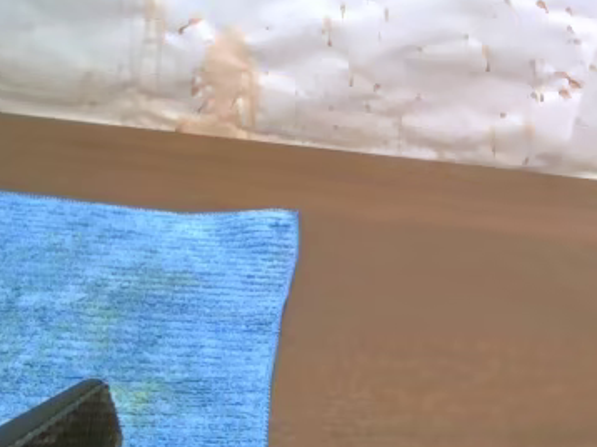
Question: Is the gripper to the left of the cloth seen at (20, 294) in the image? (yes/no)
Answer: no

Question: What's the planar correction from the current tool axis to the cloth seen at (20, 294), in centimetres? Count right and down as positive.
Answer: [-23.9, 12.9]

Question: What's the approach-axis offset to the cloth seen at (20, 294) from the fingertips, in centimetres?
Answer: 20.4

